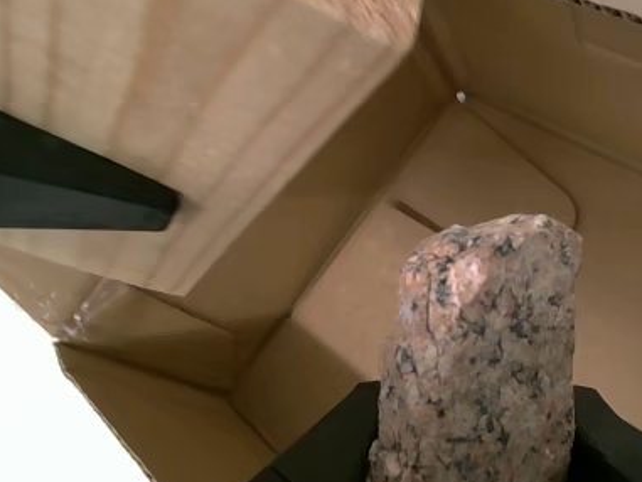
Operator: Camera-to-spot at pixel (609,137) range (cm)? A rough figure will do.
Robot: Its depth is about 26 cm.
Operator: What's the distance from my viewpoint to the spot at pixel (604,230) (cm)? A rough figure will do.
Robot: Depth: 26 cm.
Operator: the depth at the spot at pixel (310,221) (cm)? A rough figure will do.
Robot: The camera is 30 cm from the spot at pixel (310,221).
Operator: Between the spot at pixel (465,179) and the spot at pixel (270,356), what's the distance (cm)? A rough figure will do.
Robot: roughly 13 cm
